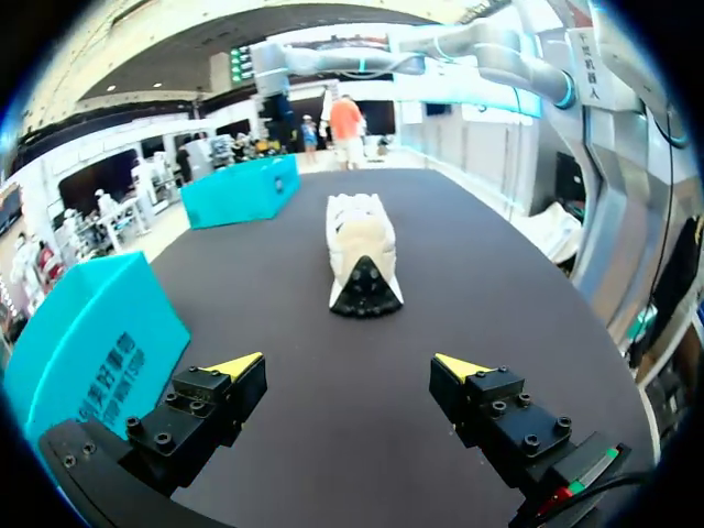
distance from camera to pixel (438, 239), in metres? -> 0.446 m from the camera.
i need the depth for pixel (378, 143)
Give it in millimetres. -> 6589 mm.
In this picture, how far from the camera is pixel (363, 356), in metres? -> That's 0.237 m.
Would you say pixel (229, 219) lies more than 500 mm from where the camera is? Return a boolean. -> True
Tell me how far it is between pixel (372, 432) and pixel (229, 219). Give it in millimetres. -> Around 635 mm.
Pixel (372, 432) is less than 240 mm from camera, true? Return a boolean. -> True
